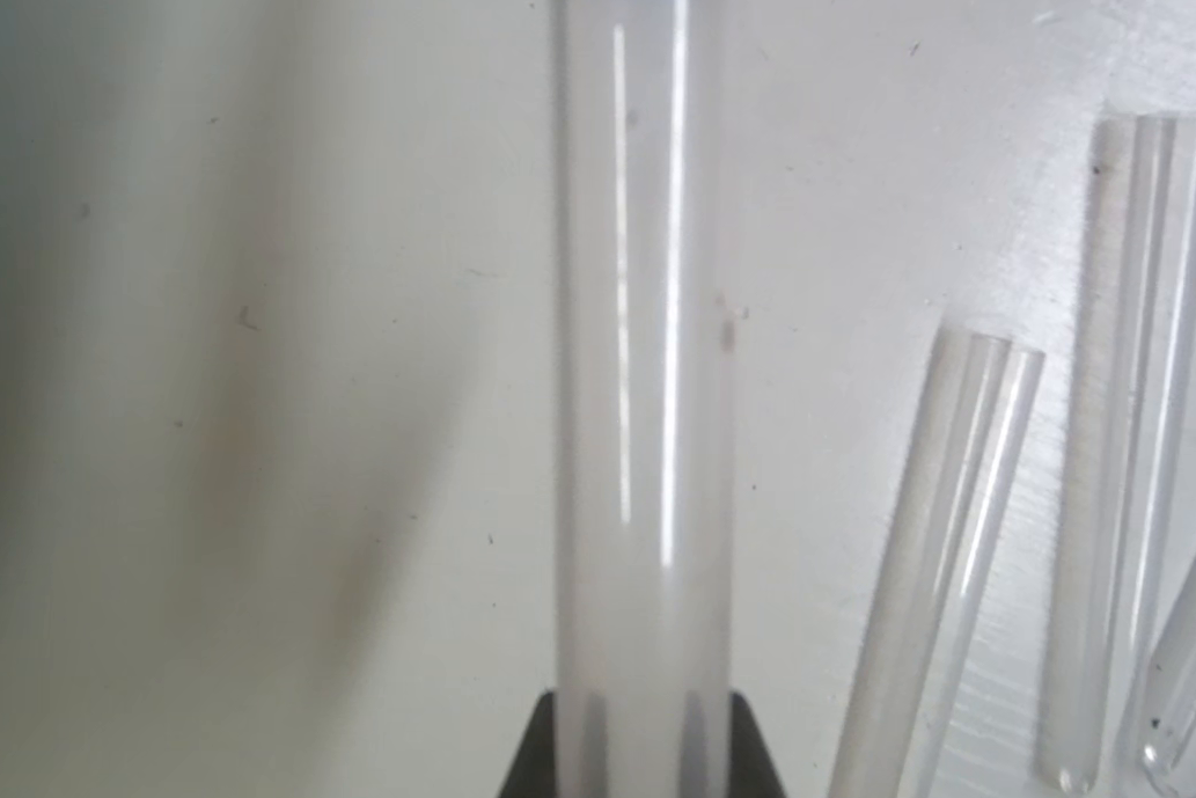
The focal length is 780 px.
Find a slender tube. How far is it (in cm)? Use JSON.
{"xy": [982, 380], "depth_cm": 17.1}
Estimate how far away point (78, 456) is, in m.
0.177
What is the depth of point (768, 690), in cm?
18.1
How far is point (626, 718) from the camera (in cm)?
8.9
